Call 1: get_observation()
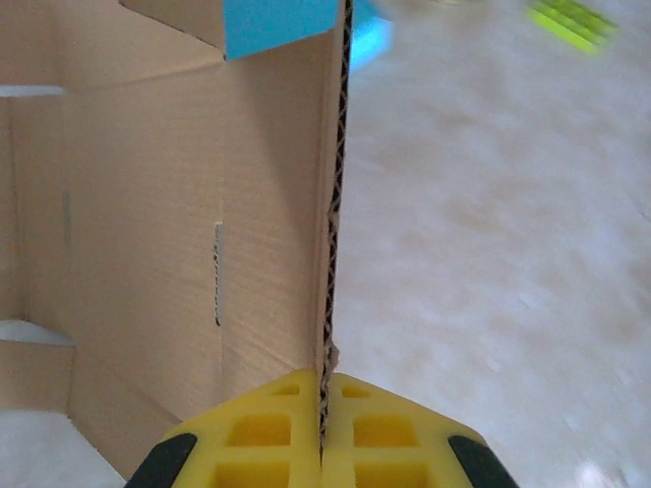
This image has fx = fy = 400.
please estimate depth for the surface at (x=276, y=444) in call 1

around 72 millimetres

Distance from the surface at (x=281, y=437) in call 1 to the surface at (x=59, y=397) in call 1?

around 246 millimetres

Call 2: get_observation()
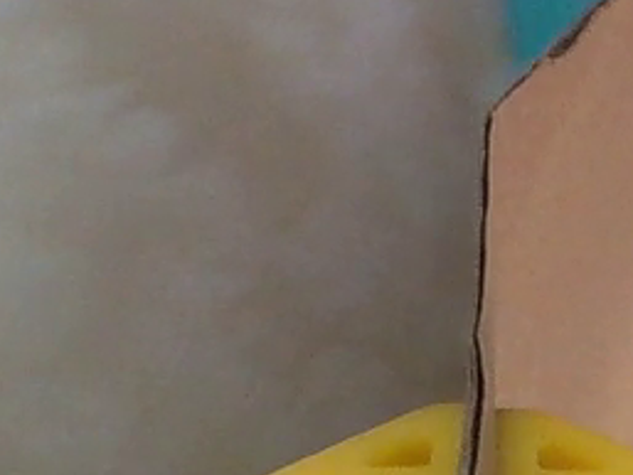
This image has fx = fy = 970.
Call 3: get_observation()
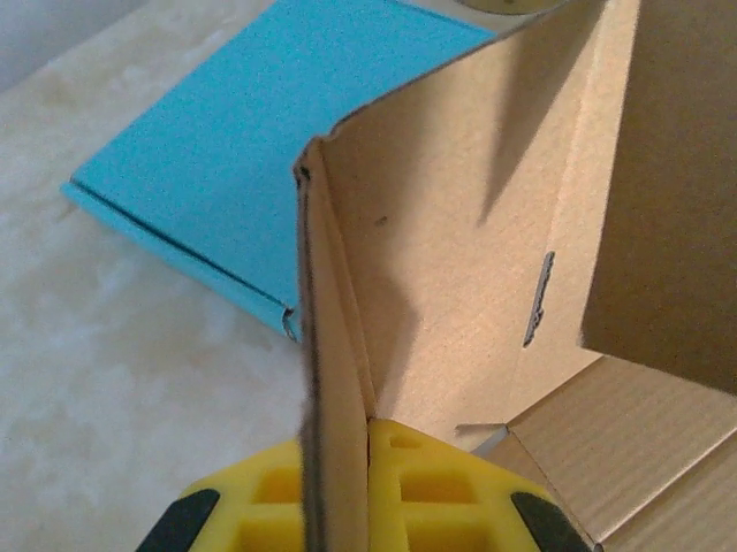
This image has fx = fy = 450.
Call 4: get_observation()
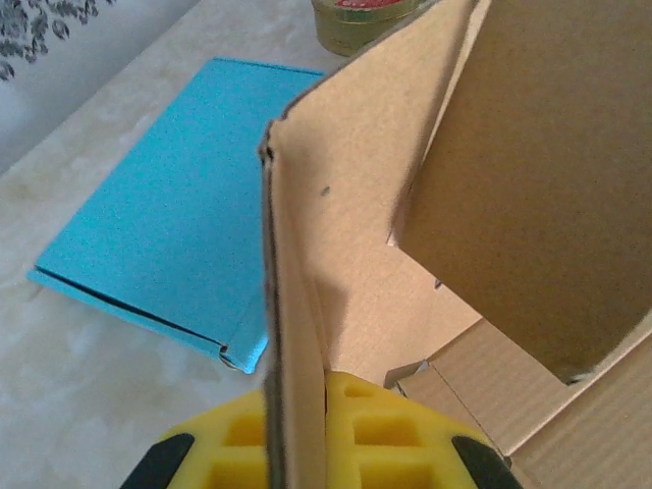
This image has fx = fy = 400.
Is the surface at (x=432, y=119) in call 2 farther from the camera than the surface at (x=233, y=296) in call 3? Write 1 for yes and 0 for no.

1

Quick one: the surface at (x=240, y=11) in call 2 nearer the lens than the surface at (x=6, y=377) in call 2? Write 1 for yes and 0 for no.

0

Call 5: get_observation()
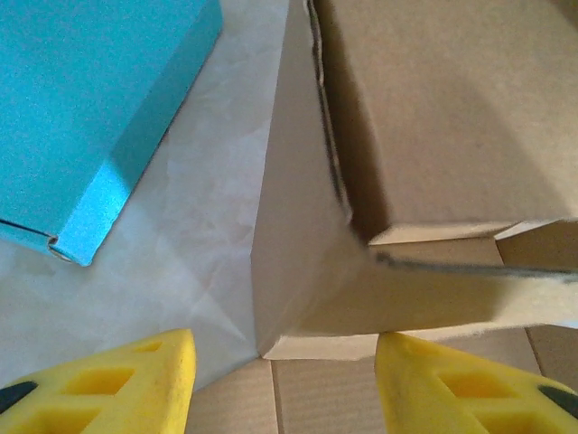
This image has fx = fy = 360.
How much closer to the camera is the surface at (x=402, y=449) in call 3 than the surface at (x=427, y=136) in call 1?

242 millimetres

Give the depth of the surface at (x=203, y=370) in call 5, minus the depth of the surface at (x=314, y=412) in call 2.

-75 millimetres

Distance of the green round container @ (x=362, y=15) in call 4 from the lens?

around 300 millimetres

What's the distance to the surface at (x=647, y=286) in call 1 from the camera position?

around 274 millimetres

